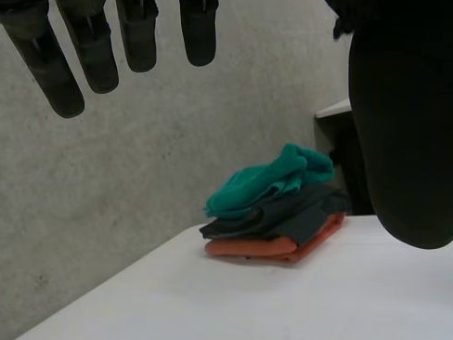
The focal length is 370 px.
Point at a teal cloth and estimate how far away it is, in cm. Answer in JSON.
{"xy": [300, 166], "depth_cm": 61.1}
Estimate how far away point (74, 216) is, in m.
0.768
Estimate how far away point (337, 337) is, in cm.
41.1
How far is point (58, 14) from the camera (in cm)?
77.4
